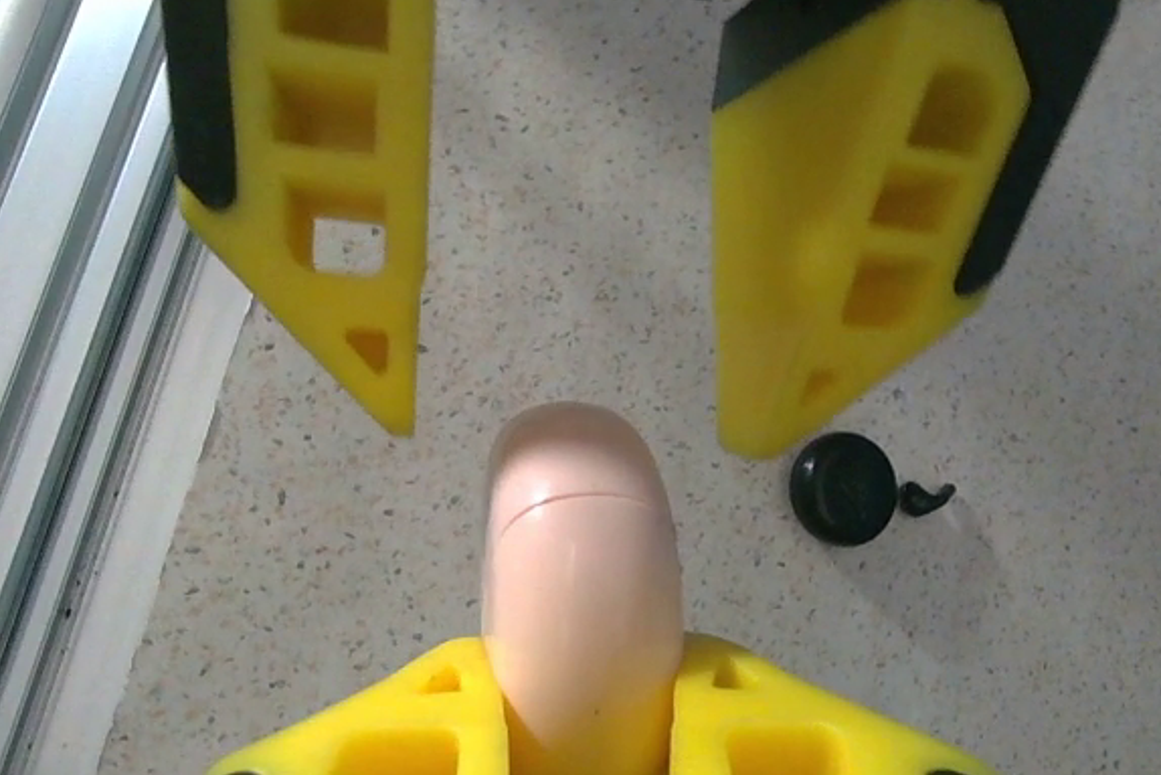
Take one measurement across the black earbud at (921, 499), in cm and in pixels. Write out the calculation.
Physical size ≈ 2.4 cm
Edge pixels: (899, 499), (949, 499)
Size in pixels = 949 − 899 = 50 px
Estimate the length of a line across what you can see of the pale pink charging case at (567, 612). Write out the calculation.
Physical size ≈ 2.1 cm
Edge pixels: (482, 612), (682, 612)
Size in pixels = 682 − 482 = 200 px
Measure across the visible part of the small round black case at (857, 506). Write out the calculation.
Physical size ≈ 4.5 cm
Edge pixels: (835, 546), (886, 456)
Size in pixels = √((886 − 835)² + (546 − 456)²) = 103 px
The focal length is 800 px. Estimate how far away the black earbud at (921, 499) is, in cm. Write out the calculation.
Depth = focal length × physical size / size in pixels = 800 × 2.4 / 50 = 38.4 cm
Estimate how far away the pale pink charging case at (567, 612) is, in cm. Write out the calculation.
Depth = focal length × physical size / size in pixels = 800 × 2.1 / 200 = 8.4 cm
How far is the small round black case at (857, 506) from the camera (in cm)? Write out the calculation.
Depth = focal length × physical size / size in pixels = 800 × 4.5 / 103 = 35.0 cm
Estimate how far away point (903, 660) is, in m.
0.357
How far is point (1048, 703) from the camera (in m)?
0.382
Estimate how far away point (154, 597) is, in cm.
26.3
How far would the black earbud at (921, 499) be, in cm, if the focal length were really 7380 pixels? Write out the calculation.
Depth = focal length × physical size / size in pixels = 7380 × 2.4 / 50 = 354.2 cm
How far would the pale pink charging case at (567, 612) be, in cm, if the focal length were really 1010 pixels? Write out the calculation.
Depth = focal length × physical size / size in pixels = 1010 × 2.1 / 200 = 10.6 cm
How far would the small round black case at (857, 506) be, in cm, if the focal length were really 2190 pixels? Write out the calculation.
Depth = focal length × physical size / size in pixels = 2190 × 4.5 / 103 = 95.7 cm
